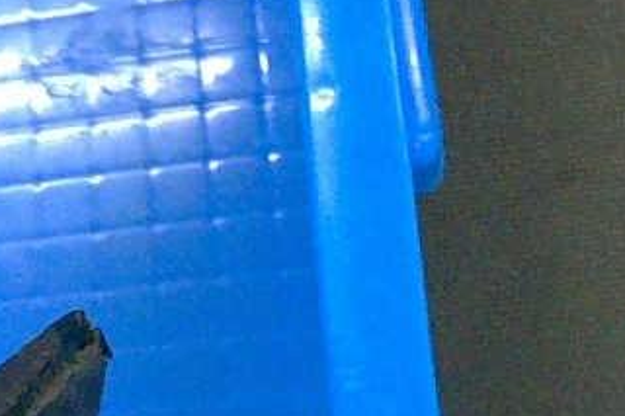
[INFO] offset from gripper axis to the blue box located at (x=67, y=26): left by 11.9 cm / down by 3.5 cm
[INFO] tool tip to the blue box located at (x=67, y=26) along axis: 20.3 cm
